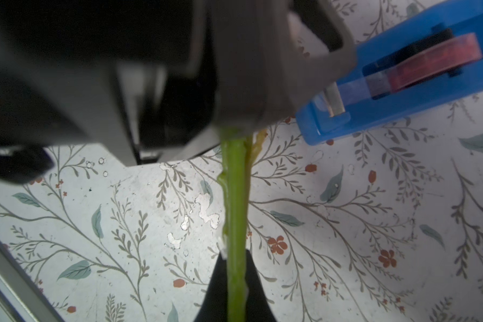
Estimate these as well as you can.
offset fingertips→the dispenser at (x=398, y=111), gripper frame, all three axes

Right by 4.0 in; up by 2.4 in; forward by 2.0 in

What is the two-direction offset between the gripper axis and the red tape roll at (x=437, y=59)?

Right by 4.3 in; up by 3.5 in

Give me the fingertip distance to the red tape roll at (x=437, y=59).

5.8 in

